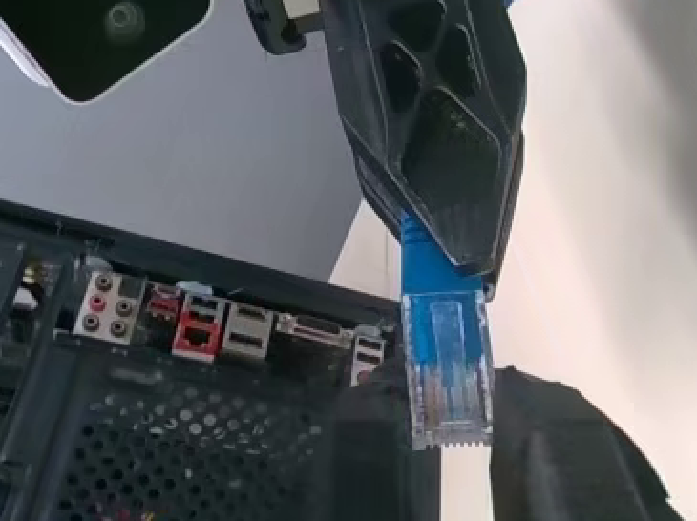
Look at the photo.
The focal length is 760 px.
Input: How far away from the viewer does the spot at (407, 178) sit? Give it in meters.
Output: 0.105 m or so.
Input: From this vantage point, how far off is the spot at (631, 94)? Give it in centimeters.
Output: It's roughly 25.7 cm from the lens.
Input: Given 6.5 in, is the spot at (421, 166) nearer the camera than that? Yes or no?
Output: yes
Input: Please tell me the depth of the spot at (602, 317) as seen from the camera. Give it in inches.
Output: I'd estimate 9.3 in.
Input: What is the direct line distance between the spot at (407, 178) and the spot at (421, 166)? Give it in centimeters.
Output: The distance is about 0.6 cm.
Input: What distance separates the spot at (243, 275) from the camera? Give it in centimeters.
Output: The spot at (243, 275) sits about 37.0 cm away.
